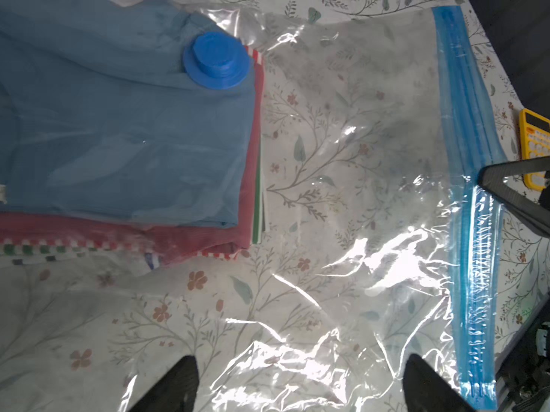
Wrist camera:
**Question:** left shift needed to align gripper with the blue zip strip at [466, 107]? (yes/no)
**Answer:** No.

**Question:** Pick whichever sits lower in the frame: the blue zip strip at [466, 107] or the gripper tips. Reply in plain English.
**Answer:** The gripper tips are lower in the frame.

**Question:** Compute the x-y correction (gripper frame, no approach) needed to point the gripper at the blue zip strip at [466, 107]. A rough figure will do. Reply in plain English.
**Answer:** To center the blue zip strip at [466, 107] on the tool axis, the gripper moves 14 centimetres right and 7 centimetres up.

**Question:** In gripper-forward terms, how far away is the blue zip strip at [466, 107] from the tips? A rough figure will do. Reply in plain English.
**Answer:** The remaining forward travel before the fingers are even with the blue zip strip at [466, 107] is 17 centimetres.

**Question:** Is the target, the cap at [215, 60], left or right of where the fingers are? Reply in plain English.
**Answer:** Relative to the end effector, the cap at [215, 60] falls on the left.

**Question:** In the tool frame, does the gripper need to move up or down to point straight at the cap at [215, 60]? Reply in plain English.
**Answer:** For pointing at the cap at [215, 60], the required vertical shift in the end effector's frame is up.

